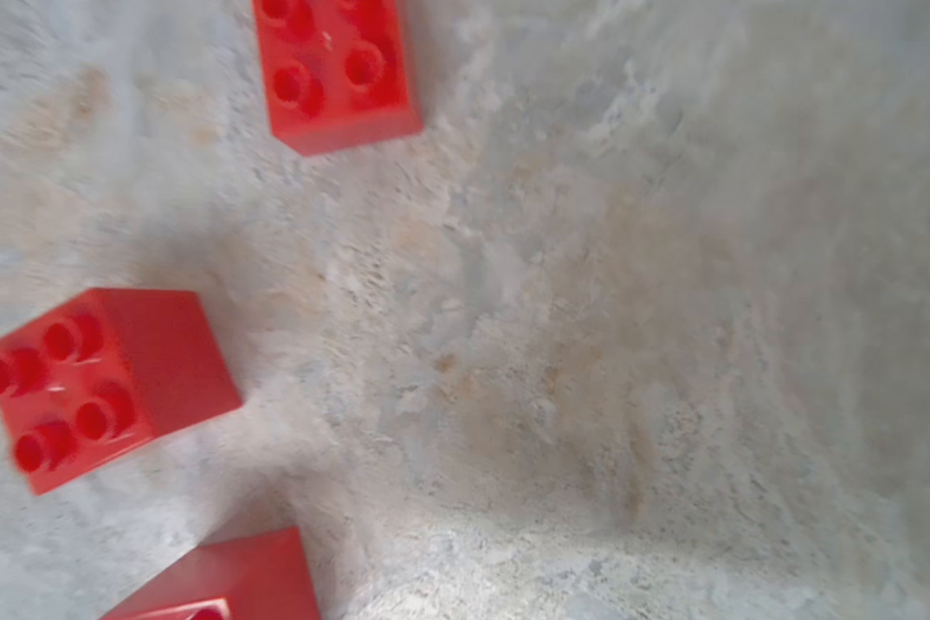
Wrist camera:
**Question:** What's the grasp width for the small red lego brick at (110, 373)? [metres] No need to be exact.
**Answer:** 0.03 meters

